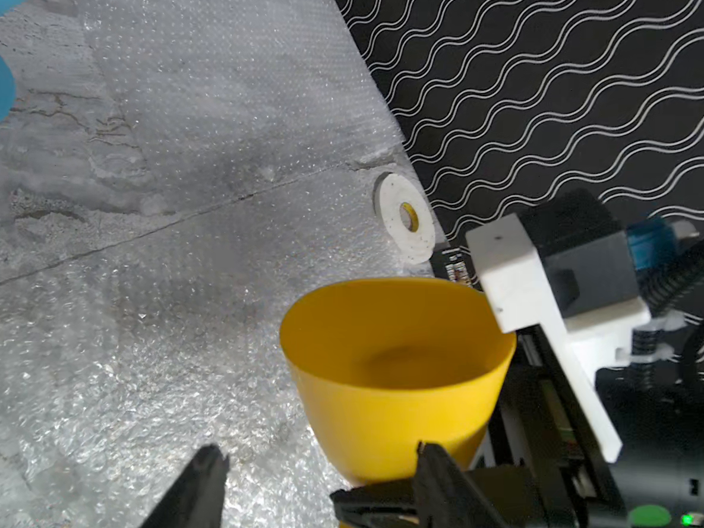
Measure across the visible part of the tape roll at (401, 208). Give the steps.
Real size ≈ 12.6 cm
Edge pixels: (383, 175), (430, 256)
Apparent size = √((430 - 383)² + (256 - 175)²) = 94 px
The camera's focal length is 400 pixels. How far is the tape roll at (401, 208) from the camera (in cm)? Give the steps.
Depth = focal length · real size / apparent size = 400 · 12.6 / 94 = 53.6 cm
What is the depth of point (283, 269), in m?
0.39
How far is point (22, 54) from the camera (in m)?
0.29
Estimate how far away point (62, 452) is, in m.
0.24
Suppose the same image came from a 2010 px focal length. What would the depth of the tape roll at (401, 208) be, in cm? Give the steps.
Depth = focal length · real size / apparent size = 2010 · 12.6 / 94 = 269.4 cm
